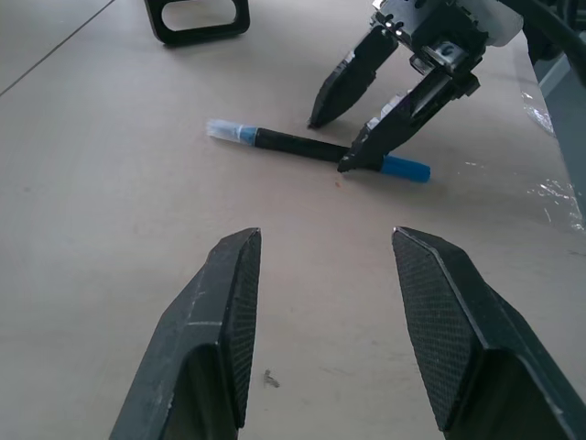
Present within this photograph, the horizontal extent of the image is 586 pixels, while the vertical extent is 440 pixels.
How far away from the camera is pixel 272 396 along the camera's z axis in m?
0.137

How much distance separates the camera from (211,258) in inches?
3.04

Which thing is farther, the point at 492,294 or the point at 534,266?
the point at 534,266

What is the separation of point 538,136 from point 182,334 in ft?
1.013

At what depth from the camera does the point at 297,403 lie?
136 millimetres

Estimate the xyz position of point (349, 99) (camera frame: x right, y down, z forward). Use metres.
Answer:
(0.037, -0.082, 0.241)

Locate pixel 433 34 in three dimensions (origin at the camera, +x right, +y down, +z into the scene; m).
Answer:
(0.071, -0.096, 0.181)

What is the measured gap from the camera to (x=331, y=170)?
22.1 centimetres

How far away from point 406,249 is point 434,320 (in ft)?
0.070

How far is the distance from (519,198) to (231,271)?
0.224m

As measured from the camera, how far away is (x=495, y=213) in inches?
8.59

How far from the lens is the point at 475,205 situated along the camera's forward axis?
220mm

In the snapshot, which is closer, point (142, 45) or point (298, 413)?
point (298, 413)

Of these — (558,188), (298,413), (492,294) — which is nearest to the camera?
(492,294)

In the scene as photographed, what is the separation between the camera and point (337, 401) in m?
0.138

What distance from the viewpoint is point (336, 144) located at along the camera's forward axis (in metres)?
0.236

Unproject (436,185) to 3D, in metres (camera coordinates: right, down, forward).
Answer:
(0.090, -0.023, 0.226)

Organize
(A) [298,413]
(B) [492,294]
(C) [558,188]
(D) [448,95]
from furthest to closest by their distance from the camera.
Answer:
1. (C) [558,188]
2. (D) [448,95]
3. (A) [298,413]
4. (B) [492,294]

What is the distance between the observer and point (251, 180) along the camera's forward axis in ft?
0.673

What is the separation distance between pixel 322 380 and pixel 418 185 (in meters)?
0.136

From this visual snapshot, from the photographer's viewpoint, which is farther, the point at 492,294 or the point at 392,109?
the point at 392,109

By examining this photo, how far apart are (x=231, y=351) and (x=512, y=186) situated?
237mm

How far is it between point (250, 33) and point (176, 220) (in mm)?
189
